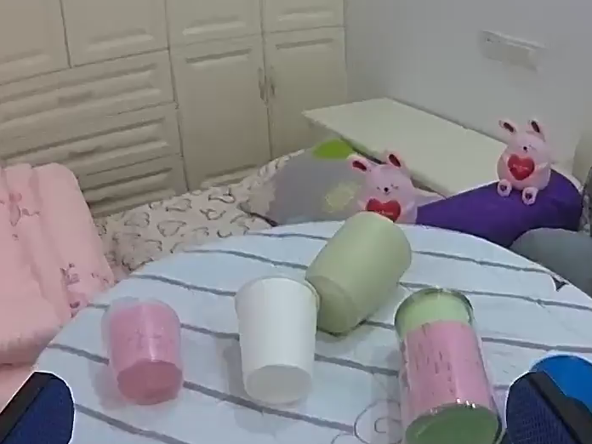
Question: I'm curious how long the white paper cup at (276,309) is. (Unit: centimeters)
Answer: Around 10.3 cm

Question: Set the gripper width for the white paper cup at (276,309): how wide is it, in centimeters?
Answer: Around 5.7 cm

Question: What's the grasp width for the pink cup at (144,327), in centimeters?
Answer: Around 5.8 cm

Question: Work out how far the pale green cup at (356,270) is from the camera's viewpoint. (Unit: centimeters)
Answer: Around 45.7 cm

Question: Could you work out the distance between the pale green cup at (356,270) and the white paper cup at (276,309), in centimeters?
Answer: Around 8.9 cm

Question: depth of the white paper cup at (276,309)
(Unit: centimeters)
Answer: Around 40.8 cm

